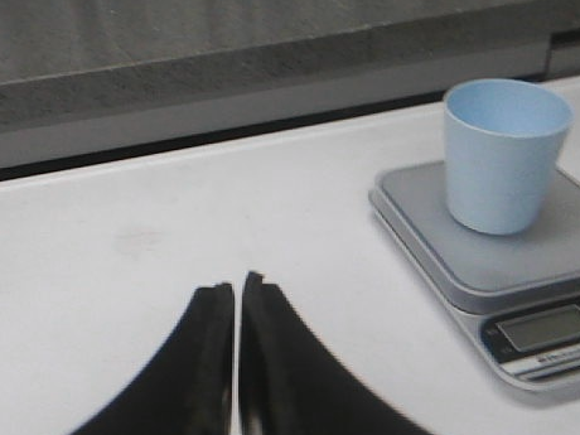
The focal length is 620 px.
Give me the range from the camera to the cup located at (x=486, y=163). Answer in centimetres. Leave out the unit. 38
Estimate depth: the scale located at (x=541, y=298). Answer in centimetres. Leave out the unit. 38
Any idea how far the cup located at (x=486, y=163) is from the scale located at (x=541, y=298) (centimetres)? Leave out the unit. 9
Length of the cup located at (x=486, y=163) (longest side) (centimetres)? Leave out the unit. 10
